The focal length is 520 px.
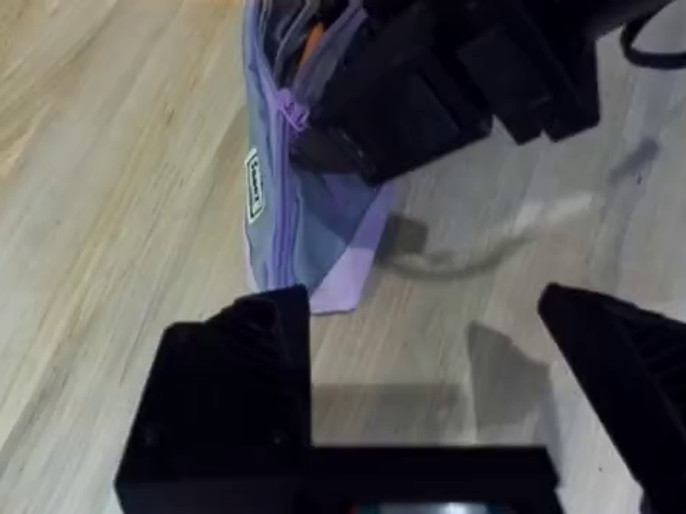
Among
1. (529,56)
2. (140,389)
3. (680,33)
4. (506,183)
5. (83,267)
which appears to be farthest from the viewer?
(680,33)

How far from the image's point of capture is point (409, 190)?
1.119ft

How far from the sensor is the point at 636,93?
0.366 metres

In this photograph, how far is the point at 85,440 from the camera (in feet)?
0.950

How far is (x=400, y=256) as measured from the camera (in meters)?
0.328

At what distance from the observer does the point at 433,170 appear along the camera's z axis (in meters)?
0.346

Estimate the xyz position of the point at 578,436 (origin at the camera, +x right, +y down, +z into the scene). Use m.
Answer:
(0.131, 0.100, 0.300)

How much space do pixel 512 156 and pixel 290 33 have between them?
0.176m

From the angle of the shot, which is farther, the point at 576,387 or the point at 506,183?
the point at 506,183

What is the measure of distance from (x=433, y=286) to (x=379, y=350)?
5.2 centimetres

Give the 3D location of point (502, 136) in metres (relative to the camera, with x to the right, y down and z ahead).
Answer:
(0.105, -0.080, 0.355)

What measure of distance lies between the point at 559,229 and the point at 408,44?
21.8 centimetres

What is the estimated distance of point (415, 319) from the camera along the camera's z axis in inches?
12.46

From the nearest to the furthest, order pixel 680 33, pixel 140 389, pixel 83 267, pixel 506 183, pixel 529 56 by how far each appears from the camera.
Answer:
pixel 529 56 → pixel 140 389 → pixel 83 267 → pixel 506 183 → pixel 680 33

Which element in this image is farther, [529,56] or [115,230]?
[115,230]

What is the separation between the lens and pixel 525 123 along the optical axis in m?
0.162

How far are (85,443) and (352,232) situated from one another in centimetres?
19.5

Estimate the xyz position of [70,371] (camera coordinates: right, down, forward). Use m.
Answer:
(-0.163, 0.069, 0.300)

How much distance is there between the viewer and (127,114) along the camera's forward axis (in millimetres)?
352

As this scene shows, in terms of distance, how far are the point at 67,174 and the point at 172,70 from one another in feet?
0.338

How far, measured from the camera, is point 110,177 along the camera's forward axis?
0.338 m

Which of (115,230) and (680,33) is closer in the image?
(115,230)

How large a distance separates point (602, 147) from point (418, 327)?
17.3 cm
